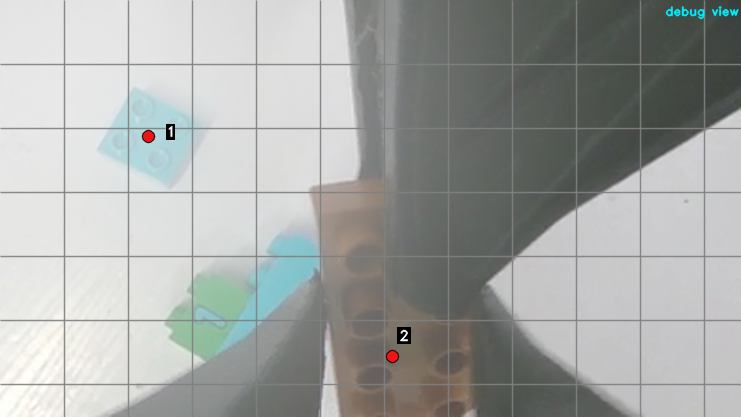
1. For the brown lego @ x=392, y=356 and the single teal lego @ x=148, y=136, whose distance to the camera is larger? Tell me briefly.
The single teal lego is further away.
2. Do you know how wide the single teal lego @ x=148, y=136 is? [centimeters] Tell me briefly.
I'd put it at 3cm.
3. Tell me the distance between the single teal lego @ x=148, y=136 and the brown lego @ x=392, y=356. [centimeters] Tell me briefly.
That's roughly 21cm.
